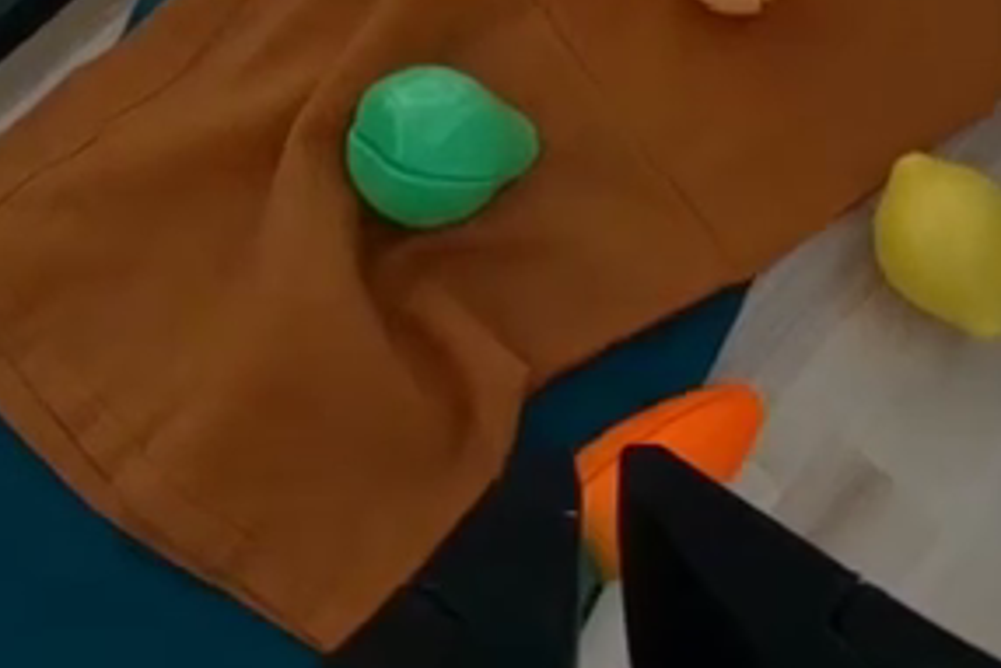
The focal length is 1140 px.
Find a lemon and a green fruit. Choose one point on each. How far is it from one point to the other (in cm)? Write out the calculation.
Lemon: at (946, 229), depth ≈ 35.0 cm
Green fruit: at (439, 138), depth ≈ 34.2 cm
Offset across the image ≈ 15.9 cm
Depth offset = 35.0 - 34.2 = 0.8 cm
Straight-line distance = √(offset across the image² + depth offset²) = √(15.9² + 0.8²) = 15.9 cm
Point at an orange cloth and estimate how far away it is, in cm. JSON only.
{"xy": [260, 358], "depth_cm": 34.1}
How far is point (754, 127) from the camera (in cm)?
39.0
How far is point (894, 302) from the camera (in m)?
0.381
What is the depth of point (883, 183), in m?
0.390
